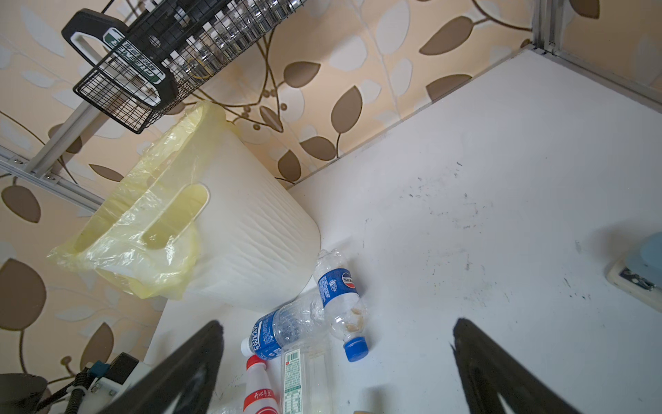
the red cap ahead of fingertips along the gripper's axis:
179 mm
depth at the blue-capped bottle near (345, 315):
330 mm
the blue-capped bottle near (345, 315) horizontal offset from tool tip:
12 mm to the right
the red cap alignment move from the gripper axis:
144 mm to the left, then 314 mm down
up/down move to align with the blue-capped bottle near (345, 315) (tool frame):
193 mm down
